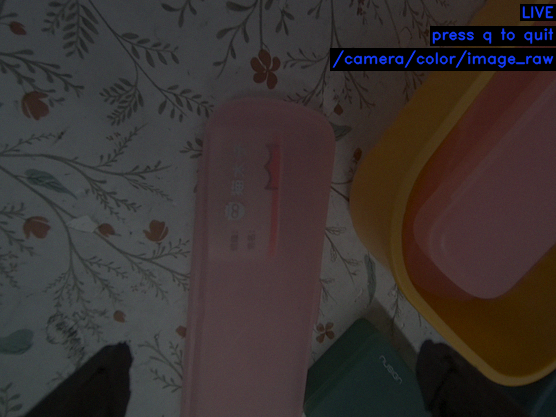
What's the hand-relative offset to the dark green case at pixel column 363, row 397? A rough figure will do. Right 2 in / down 4 in / forward 2 in
